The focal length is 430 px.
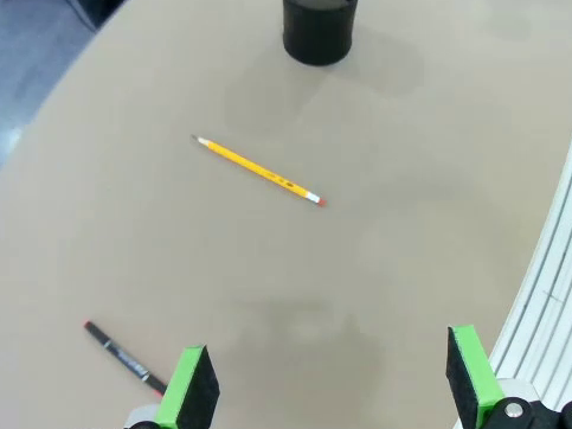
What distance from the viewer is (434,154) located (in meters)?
0.450

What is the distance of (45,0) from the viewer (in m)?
1.724

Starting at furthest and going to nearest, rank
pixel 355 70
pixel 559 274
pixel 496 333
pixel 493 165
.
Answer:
pixel 559 274 → pixel 355 70 → pixel 493 165 → pixel 496 333

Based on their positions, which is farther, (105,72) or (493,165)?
(105,72)

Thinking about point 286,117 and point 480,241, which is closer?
point 480,241

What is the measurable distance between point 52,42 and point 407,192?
1863 mm

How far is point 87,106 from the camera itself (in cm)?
47.7

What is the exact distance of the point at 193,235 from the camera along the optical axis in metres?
0.436

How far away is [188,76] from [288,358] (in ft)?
1.091

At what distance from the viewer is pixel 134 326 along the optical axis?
1.361ft

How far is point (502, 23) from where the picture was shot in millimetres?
494

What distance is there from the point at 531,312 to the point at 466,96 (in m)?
0.319

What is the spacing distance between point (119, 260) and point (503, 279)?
41.0 cm

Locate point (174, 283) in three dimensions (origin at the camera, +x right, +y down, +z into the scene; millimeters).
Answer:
(-114, 70, 424)

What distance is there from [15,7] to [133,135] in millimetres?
2023

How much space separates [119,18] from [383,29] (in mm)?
346

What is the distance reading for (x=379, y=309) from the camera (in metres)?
0.412

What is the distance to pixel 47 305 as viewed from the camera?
0.422m

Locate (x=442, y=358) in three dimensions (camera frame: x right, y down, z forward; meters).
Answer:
(0.156, 0.145, 0.397)

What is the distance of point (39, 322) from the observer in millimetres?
417

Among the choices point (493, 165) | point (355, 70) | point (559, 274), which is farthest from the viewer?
point (559, 274)

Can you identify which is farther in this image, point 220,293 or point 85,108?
point 85,108

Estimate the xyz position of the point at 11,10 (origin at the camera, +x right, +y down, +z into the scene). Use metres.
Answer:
(-1.445, -1.055, 1.732)
